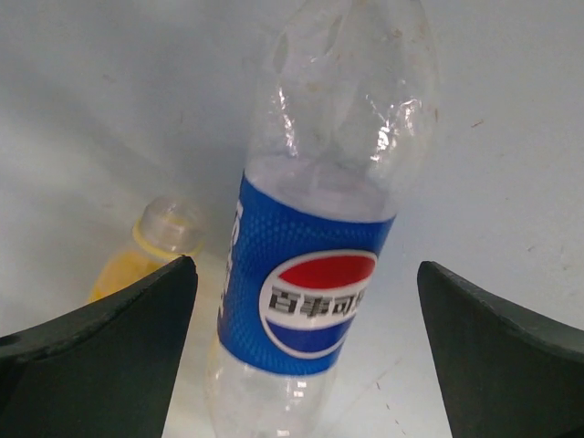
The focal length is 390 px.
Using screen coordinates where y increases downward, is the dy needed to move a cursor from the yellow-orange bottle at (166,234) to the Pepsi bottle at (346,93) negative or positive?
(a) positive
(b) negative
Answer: b
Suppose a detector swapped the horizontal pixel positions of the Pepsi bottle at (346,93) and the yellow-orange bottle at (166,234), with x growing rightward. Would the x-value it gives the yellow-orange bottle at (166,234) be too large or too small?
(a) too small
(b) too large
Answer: b
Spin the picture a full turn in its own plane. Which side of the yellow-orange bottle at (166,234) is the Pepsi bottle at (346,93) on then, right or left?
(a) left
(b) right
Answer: b
